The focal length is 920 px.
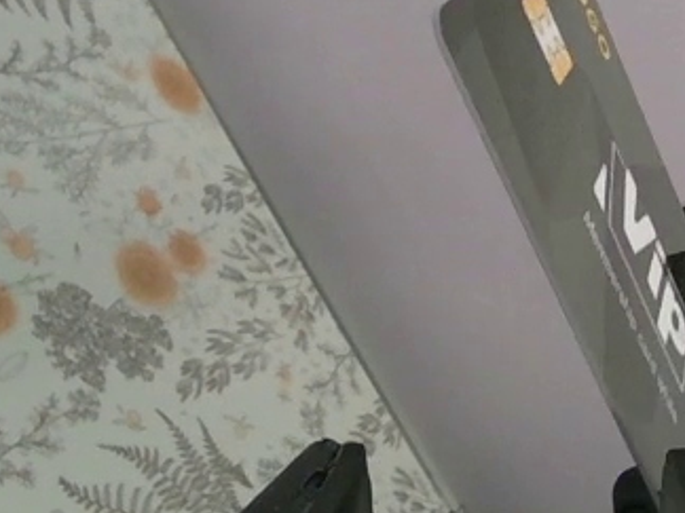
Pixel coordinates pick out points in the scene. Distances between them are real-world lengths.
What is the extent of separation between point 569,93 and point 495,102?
0.02 metres

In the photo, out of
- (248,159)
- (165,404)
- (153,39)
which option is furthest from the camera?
(248,159)

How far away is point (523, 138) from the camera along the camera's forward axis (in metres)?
0.09

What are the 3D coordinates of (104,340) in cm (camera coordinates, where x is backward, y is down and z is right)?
(-50.8, 4.2, -12.0)

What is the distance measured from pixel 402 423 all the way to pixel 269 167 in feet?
0.77

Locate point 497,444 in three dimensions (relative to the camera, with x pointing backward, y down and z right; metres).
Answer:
(-0.733, 0.148, 0.125)

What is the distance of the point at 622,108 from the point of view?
0.12 meters

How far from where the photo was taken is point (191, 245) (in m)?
0.60

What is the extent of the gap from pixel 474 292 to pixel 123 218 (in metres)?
0.28

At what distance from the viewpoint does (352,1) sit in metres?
0.70

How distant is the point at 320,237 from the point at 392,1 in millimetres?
200

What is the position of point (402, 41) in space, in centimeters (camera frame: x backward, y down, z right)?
(-69.4, -16.5, 4.7)

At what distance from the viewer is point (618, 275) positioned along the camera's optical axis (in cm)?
10.2

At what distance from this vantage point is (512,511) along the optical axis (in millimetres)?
741

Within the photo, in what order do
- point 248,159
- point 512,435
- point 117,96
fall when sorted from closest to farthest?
point 117,96, point 512,435, point 248,159

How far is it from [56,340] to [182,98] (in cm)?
24.0

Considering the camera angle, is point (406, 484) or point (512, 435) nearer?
point (406, 484)

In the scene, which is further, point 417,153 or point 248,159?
point 248,159

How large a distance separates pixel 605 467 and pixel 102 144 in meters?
0.43

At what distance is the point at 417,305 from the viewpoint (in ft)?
2.42

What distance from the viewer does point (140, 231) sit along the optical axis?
56.8 cm

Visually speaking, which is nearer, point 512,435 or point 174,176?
point 174,176

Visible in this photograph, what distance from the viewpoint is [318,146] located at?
745mm
